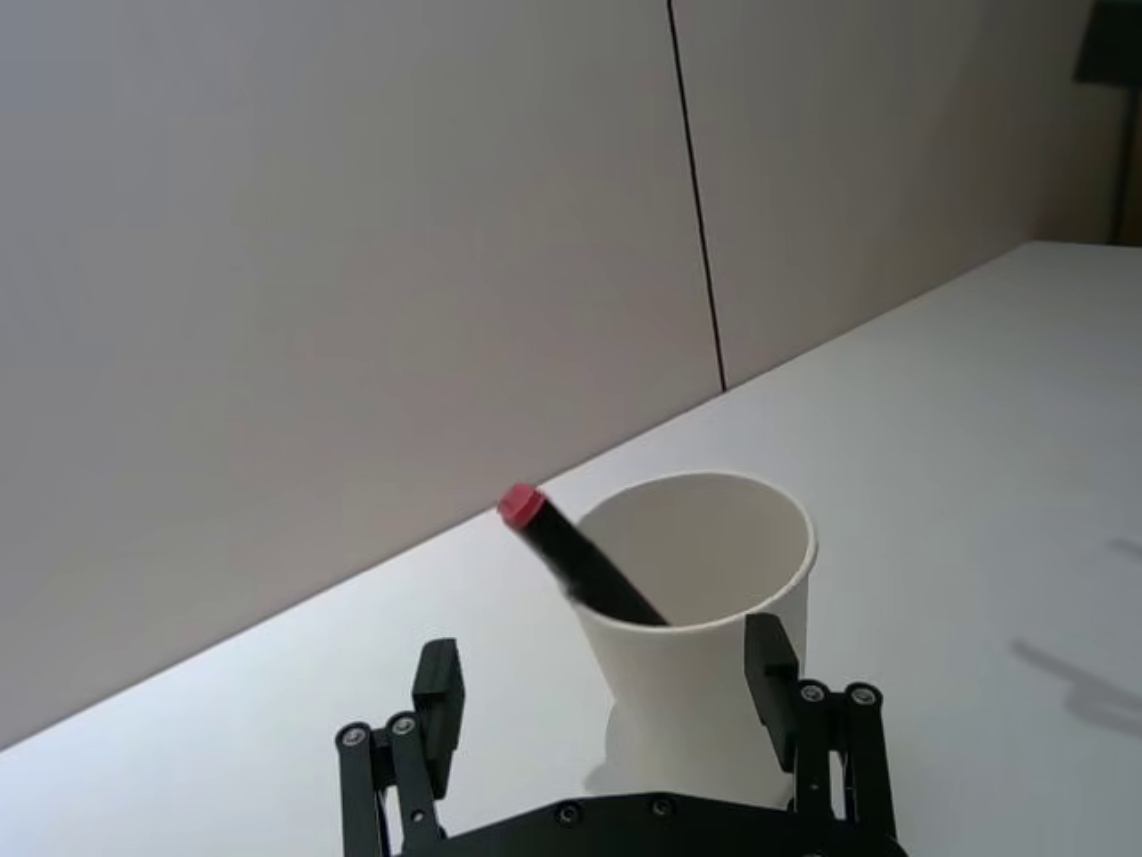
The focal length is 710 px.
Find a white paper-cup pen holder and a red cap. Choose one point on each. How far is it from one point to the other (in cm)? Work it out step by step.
White paper-cup pen holder: at (700, 591), depth ≈ 28.1 cm
Red cap: at (521, 506), depth ≈ 21.0 cm
Difference across the image ≈ 7.9 cm
Depth difference = 28.1 - 21.0 = 7.1 cm
Total distance = sqrt(difference across the image^2 + depth difference^2) = sqrt(7.9^2 + 7.1^2) = 10.6 cm
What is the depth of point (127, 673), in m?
0.392
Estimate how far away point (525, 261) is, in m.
0.448
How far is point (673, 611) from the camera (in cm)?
28.3
